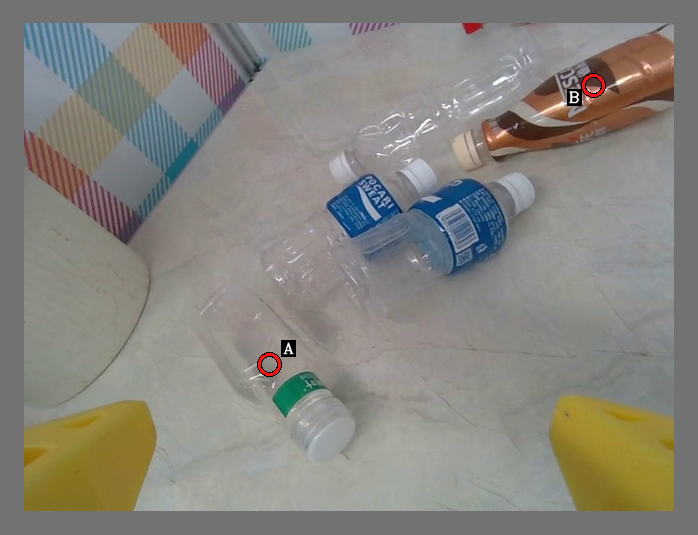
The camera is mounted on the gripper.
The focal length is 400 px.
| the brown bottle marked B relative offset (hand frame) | 17 centimeters to the right, then 7 centimeters up, then 24 centimeters forward |
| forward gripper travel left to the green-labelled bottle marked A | 20 centimeters |
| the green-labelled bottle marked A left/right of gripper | left |
